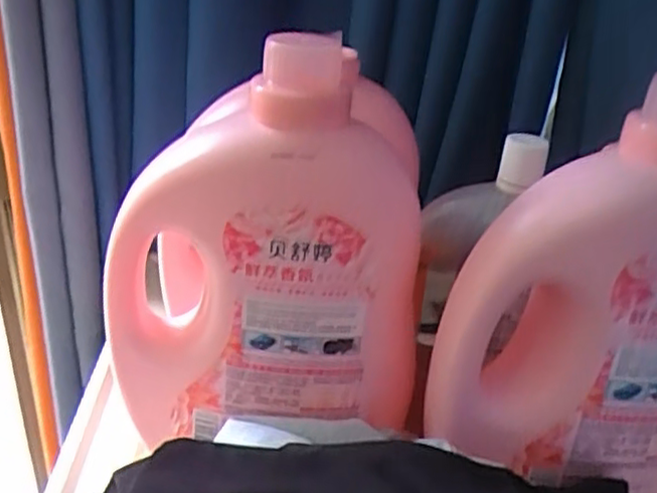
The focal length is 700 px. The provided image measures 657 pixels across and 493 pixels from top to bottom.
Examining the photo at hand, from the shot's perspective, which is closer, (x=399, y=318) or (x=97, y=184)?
(x=399, y=318)

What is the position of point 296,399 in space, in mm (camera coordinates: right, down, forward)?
(-24, 113, 515)

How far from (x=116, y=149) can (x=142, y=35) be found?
0.144m

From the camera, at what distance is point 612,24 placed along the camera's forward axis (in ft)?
2.315

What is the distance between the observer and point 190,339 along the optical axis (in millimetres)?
521

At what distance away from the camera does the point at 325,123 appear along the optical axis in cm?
45.5

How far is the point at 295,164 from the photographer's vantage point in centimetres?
44.4

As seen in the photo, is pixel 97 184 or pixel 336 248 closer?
pixel 336 248

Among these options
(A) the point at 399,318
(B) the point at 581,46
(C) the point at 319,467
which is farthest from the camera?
(B) the point at 581,46

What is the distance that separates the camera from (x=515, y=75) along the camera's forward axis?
0.665 meters

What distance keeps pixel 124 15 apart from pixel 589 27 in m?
0.476

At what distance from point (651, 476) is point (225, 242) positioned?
0.346 m

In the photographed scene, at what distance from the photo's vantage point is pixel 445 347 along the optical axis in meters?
0.466

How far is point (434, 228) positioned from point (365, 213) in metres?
0.131

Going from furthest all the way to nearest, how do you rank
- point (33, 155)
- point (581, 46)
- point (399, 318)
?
1. point (33, 155)
2. point (581, 46)
3. point (399, 318)

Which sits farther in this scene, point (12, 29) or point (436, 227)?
point (12, 29)

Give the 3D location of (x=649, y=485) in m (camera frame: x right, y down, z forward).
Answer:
(0.234, 0.174, 0.503)

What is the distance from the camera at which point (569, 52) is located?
69.3 centimetres

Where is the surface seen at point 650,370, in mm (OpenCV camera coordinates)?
(214, 83, 459)

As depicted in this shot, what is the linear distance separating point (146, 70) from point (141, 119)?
65mm

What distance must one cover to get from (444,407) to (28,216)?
57.5cm

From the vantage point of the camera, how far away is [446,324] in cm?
46.0

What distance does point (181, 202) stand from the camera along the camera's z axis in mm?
499
